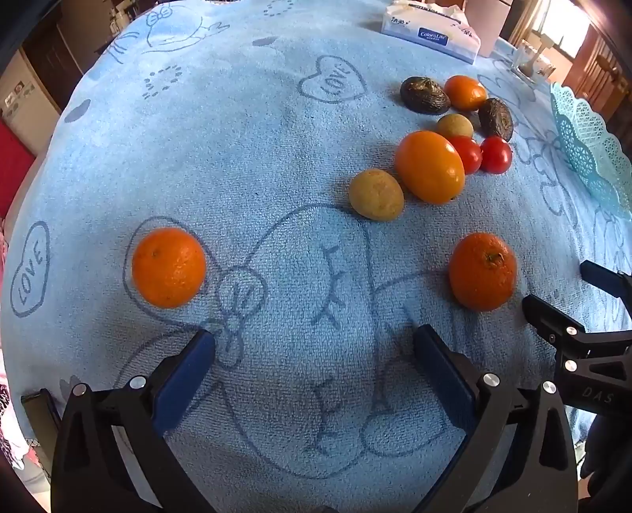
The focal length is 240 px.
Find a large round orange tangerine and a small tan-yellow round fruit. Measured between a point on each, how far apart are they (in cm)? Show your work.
Large round orange tangerine: at (429, 164), depth ≈ 10.5 cm
Small tan-yellow round fruit: at (376, 196), depth ≈ 10.7 cm
Difference across the image ≈ 3.4 cm
Depth difference = 10.7 - 10.5 = 0.2 cm
Straight-line distance = √(difference across the image² + depth difference²) = √(3.4² + 0.2²) = 3.4 cm
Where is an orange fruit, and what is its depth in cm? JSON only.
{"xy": [168, 261], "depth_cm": 9.5}
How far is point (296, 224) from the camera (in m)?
0.123
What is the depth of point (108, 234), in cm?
12.2
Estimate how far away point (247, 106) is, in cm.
15.2
